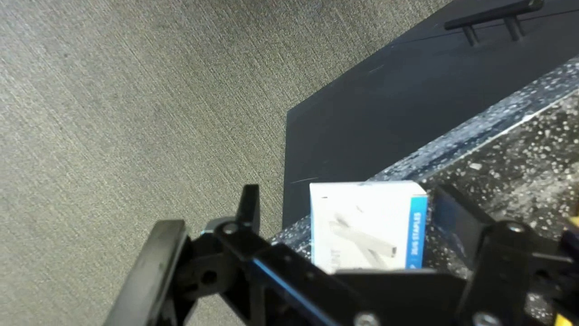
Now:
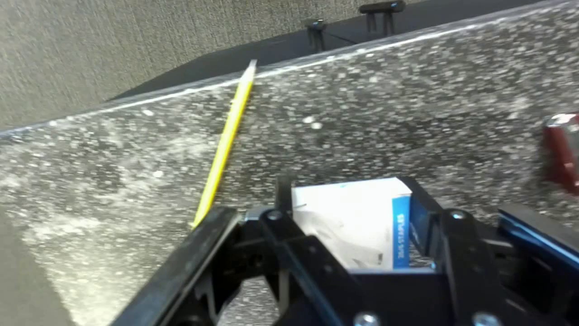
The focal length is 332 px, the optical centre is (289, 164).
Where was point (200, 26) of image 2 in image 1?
[271, 92]
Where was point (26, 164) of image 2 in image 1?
hidden
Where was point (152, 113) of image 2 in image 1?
[477, 168]
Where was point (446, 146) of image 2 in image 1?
out of view
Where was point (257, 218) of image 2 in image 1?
on the gripper
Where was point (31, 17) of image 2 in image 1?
[122, 142]
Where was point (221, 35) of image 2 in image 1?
[293, 91]
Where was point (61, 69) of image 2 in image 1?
[158, 178]
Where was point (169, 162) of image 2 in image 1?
hidden
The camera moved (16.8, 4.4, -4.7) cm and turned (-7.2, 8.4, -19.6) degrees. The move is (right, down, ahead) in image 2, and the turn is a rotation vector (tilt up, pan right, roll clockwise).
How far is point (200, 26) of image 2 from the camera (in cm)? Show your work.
In image 1: (271, 92)
Lens distortion: small
With the camera's turn undone = (271, 92) rotated by (7.2, -8.4, 19.6) degrees = (255, 36)
Parallax in x = 255 - 200 = 55 px
Pixels from centre = 255 - 289 = -34 px
Depth = (focal length * move right - pixels from centre * move ahead) / parallax = (332 * 16.8 - (-34) * (-4.7)) / 55 = (5577.6 - 159.8) / 55 = 5417.8 / 55 = 98.5 cm
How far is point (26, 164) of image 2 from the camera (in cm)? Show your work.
In image 1: hidden, so can't triangulate
Estimated depth: about 25.3 cm
